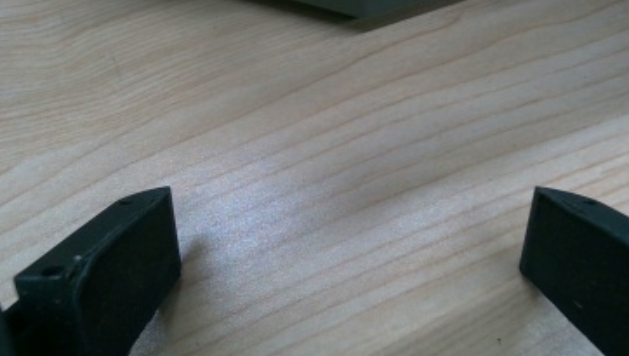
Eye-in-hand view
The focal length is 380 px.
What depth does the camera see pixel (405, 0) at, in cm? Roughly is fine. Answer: It's roughly 18 centimeters from the lens.
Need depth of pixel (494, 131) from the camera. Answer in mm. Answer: 151 millimeters or so.
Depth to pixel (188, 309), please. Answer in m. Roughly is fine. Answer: Its depth is about 0.12 meters.
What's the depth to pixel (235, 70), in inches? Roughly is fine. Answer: Close to 7 inches.
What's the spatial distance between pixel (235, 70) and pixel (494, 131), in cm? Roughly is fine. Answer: roughly 11 centimeters
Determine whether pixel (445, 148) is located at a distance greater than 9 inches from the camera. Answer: Nope.
